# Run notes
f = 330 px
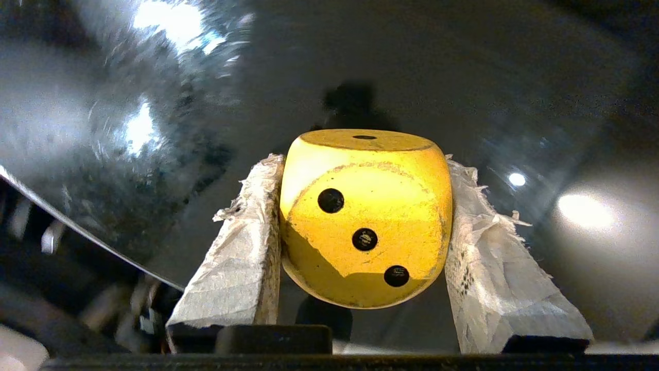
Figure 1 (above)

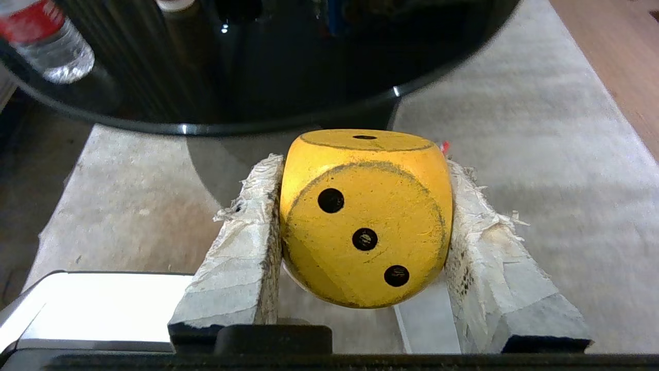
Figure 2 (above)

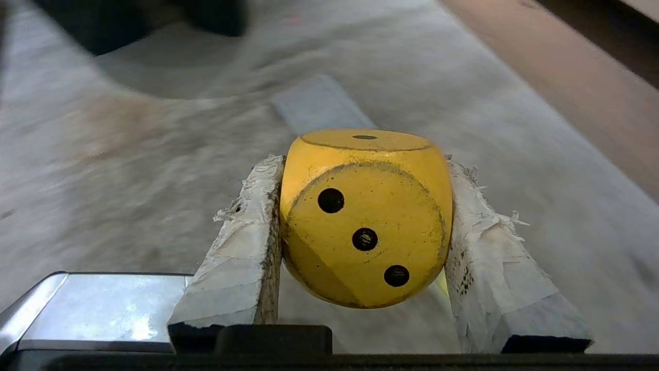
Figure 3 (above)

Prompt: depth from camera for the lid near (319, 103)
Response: 93 centimeters

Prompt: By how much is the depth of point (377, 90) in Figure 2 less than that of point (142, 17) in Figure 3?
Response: 76 centimeters

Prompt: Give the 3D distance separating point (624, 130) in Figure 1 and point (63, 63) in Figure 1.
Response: 37 centimeters

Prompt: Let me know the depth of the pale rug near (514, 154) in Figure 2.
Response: 83 centimeters

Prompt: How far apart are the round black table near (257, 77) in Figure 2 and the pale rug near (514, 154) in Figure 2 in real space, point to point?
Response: 69 centimeters

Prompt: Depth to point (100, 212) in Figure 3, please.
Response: 81 centimeters

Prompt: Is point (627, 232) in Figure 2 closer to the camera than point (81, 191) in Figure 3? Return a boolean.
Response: true

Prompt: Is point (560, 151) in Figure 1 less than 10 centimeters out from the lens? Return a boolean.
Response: false

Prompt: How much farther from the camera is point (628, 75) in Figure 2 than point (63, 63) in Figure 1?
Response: 76 centimeters

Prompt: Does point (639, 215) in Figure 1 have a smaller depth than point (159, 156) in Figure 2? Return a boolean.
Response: true

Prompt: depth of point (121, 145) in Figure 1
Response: 23 centimeters

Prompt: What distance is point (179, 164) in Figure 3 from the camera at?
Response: 87 centimeters

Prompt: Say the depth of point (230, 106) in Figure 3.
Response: 95 centimeters

